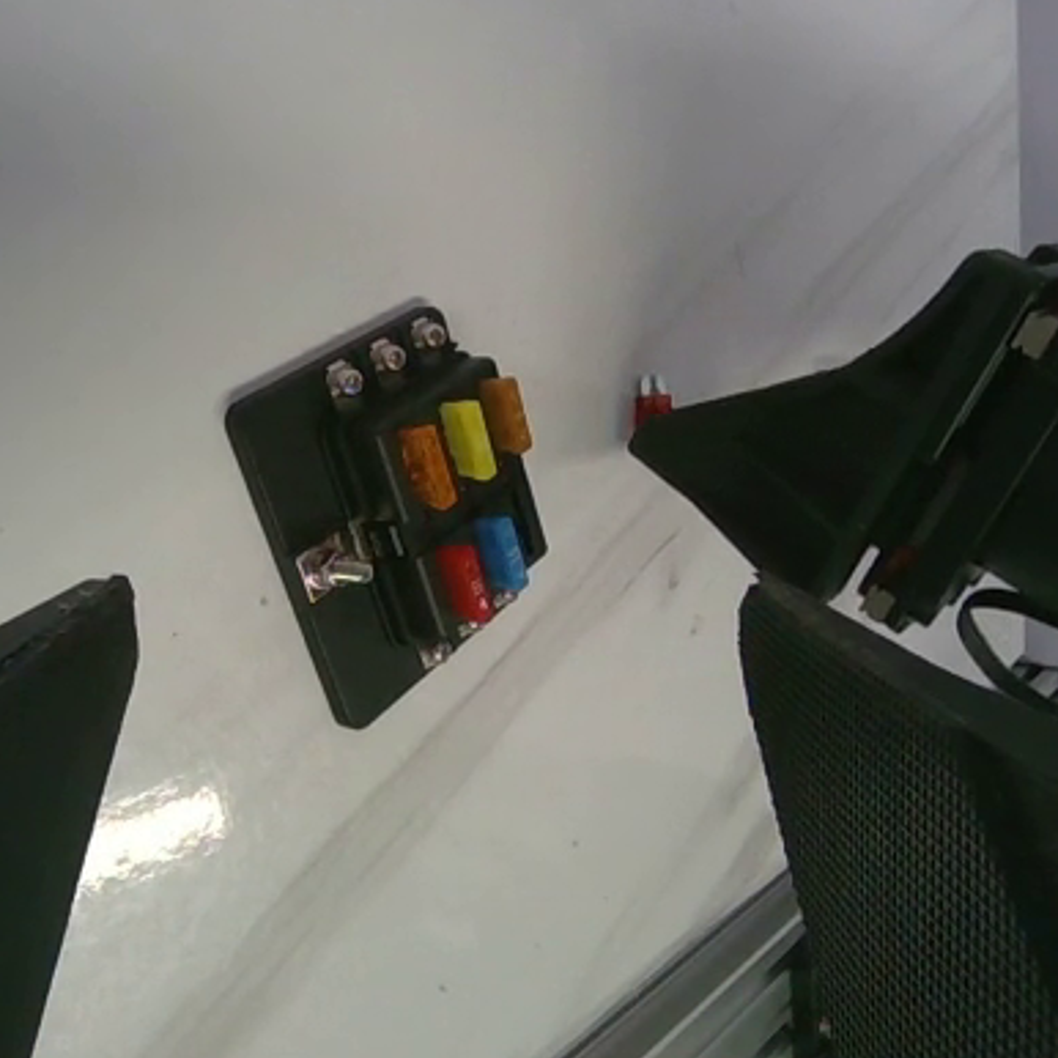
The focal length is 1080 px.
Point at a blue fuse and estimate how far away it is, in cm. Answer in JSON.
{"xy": [500, 546], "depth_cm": 25.3}
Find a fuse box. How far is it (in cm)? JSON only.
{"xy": [385, 450], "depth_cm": 23.7}
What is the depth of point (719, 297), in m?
0.380
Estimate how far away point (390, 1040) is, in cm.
27.2
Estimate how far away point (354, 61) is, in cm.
25.5
